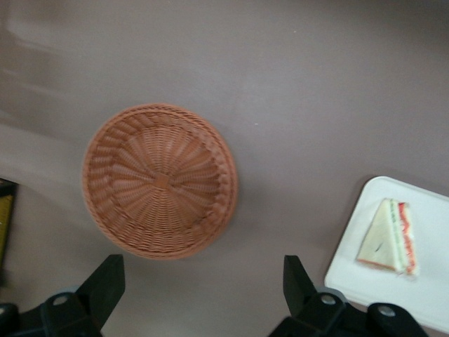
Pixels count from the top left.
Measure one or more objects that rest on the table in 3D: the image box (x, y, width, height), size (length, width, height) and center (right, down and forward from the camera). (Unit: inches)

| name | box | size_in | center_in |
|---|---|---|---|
| brown wicker basket | [83, 104, 155, 155] | [11.1, 11.1, 2.2] | [-4.8, 1.0, 20.8] |

